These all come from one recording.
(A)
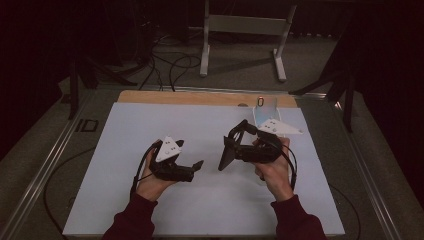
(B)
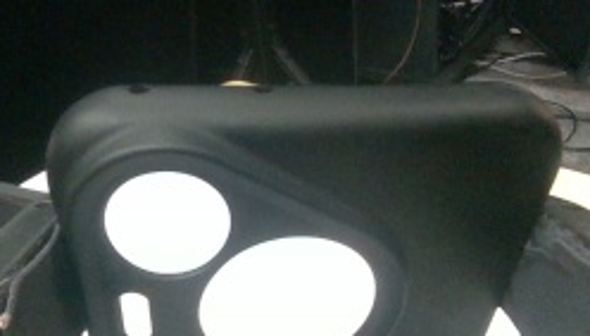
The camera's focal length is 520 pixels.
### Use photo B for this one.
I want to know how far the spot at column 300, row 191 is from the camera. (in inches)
2.8

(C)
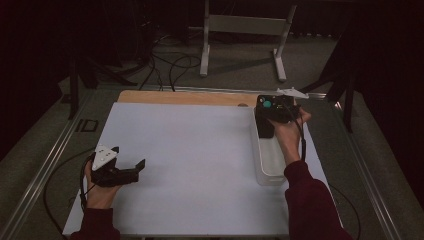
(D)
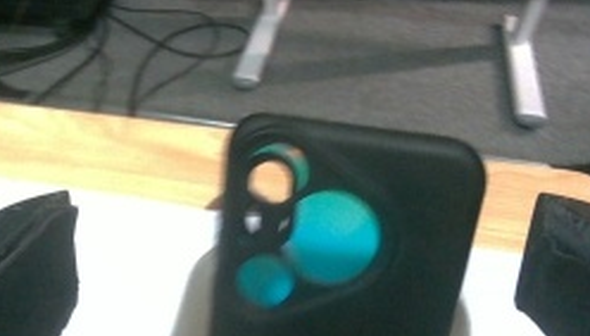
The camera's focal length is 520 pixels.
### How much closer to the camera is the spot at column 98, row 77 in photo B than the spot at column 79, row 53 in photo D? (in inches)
10.8

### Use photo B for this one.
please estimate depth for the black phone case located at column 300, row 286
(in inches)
3.1

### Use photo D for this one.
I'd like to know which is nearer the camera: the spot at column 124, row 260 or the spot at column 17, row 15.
spot at column 124, row 260

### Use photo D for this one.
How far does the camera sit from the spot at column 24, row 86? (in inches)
55.0

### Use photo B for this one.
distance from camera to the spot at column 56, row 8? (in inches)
42.9

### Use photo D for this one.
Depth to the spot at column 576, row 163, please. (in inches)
51.8

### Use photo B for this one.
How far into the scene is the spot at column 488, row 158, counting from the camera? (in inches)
3.0

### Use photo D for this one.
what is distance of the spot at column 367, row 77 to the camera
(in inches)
59.2

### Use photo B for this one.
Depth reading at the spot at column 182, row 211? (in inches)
2.7

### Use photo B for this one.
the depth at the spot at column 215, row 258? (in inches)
2.9

